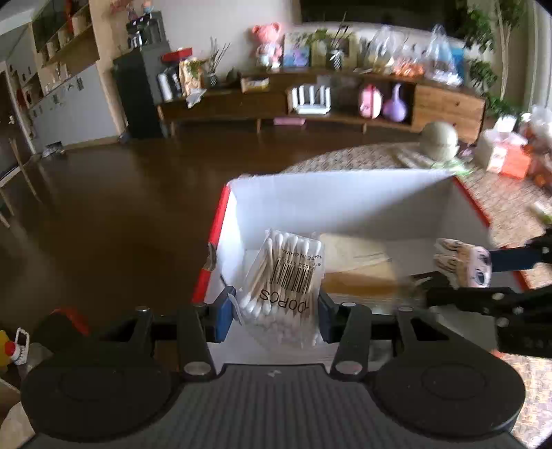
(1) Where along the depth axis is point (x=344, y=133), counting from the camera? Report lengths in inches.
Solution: About 70 inches.
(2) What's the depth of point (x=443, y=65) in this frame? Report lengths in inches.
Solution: About 46 inches.
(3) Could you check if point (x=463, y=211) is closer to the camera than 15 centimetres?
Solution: No.
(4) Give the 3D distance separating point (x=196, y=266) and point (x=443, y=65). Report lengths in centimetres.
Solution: About 191 centimetres.
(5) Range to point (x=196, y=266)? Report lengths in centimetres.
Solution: About 108 centimetres.
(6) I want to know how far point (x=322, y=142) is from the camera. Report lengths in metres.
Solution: About 1.70 metres.
